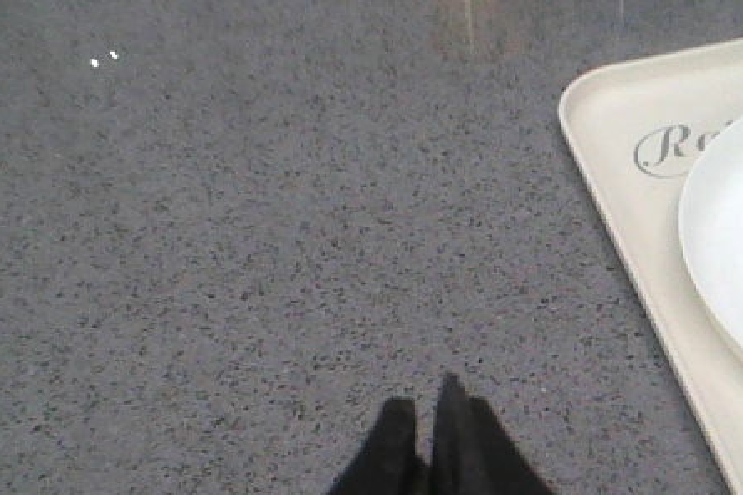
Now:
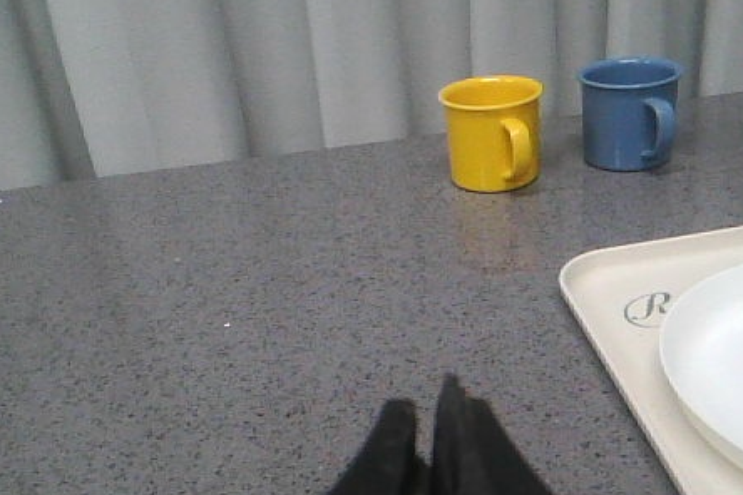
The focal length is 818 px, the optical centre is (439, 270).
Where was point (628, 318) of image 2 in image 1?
[638, 164]
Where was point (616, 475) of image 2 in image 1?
[622, 383]
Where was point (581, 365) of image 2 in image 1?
[582, 230]
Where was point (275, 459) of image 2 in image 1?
[232, 357]
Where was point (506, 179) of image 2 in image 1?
out of view
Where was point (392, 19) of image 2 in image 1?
out of view
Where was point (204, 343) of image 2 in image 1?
[138, 192]
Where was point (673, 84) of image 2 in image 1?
out of view
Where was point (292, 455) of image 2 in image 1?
[251, 353]
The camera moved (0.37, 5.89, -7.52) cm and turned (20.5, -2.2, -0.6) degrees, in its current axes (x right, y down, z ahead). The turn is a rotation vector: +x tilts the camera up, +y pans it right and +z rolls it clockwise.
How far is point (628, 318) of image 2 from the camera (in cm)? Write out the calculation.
In image 1: (638, 164)
Lens distortion: small
Without the rotation = (638, 164) rotated by (-20.5, 2.2, 0.6) degrees = (676, 463)
Parallax in y = 463 − 318 = 145 px
Pixels from centre = 463 − 270 = 193 px
Depth = (focal length × move down − pixels from centre × move ahead) ÷ parallax = (818 × 5.89 − 193 × (-7.52)) ÷ 145 = (4818.02 − (-1451.36)) ÷ 145 = 6269.38 ÷ 145 = 43.2 cm
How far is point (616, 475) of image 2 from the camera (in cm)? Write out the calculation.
In image 1: (622, 383)
Lens distortion: small
Without the rotation = (622, 383) rotated by (-20.5, 2.2, 0.6) degrees = (678, 717)
Parallax in y = 717 − 475 = 242 px
Pixels from centre = 717 − 270 = 447 px
Depth = (focal length × move down − pixels from centre × move ahead) ÷ parallax = (818 × 5.89 − 447 × (-7.52)) ÷ 242 = (4818.02 − (-3361.44)) ÷ 242 = 8179.46 ÷ 242 = 33.8 cm
